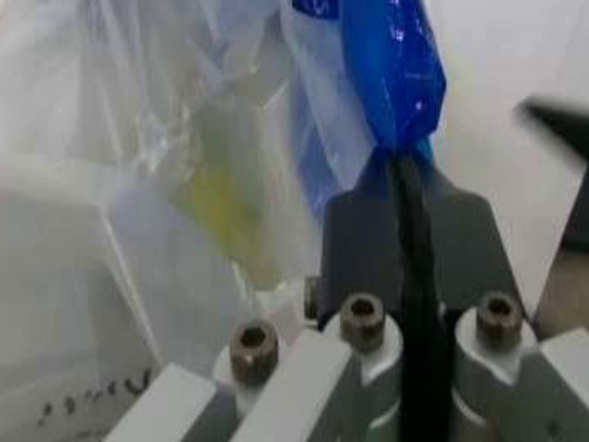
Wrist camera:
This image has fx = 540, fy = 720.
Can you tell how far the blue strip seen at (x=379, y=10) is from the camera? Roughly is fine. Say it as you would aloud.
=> fourteen centimetres
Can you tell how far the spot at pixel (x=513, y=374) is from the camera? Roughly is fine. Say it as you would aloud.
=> eight centimetres
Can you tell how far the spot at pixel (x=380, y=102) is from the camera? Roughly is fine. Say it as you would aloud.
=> fourteen centimetres
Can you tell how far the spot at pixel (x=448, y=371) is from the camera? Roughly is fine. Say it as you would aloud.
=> ten centimetres
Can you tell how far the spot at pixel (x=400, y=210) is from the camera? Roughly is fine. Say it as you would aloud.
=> twelve centimetres
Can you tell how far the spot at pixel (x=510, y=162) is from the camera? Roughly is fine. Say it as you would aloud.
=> fifty-two centimetres
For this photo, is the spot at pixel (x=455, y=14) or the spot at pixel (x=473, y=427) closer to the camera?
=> the spot at pixel (x=473, y=427)
